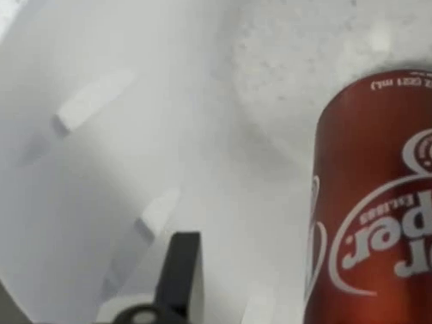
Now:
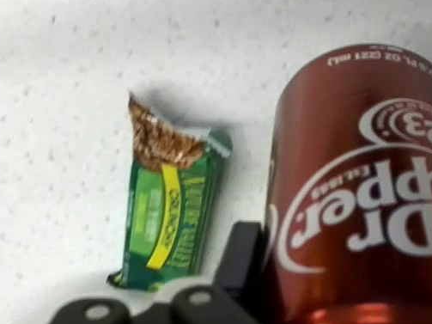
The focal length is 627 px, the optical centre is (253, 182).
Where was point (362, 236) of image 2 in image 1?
moved
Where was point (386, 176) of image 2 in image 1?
moved
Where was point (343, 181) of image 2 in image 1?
moved
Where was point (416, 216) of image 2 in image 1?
moved
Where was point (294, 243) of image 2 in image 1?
moved
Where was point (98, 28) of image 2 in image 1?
out of view
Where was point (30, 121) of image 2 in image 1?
out of view
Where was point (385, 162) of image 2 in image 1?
moved
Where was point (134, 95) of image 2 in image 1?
out of view
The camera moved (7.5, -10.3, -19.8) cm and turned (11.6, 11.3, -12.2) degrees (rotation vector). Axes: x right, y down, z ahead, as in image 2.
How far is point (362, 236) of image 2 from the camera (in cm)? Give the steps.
Match in image 1: it moved, so can't triangulate
Depth by eye: about 13.3 cm
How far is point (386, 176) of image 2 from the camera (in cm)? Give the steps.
Match in image 1: it moved, so can't triangulate
Depth by eye: about 14.3 cm
